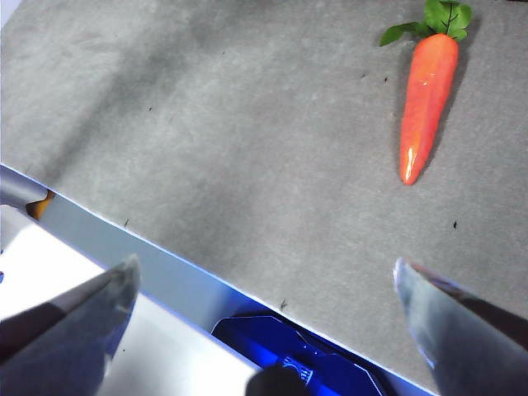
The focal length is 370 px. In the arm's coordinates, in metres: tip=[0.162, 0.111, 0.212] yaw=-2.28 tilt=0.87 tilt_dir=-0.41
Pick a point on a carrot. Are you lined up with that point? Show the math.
Carrot: pixel (435, 57)
Where the gripper would land if lowered vertically: (349, 331)
Offset right in the image ~ 0.101 m
Offset up in the image ~ 0.222 m
Image right, in the arm's axes = (cos(yaw), sin(yaw)) = (cos(-2.28), sin(-2.28)) = (-0.651, -0.759)
Image up, in the arm's axes = (-sin(yaw), cos(yaw)) = (0.759, -0.651)
Move = offset right * image right + offset up * image up = 0.101 * (-0.651, -0.759) + 0.222 * (0.759, -0.651) = (0.103, -0.221) m
Target = tip + move = (0.162, 0.111) + (0.103, -0.221) = (0.265, -0.110) m
Length of the move = sqrt(0.103**2 + (-0.221)**2) = 0.244 m
Lined up (within 0.02 m)? 0.244 >= 0.02, so no
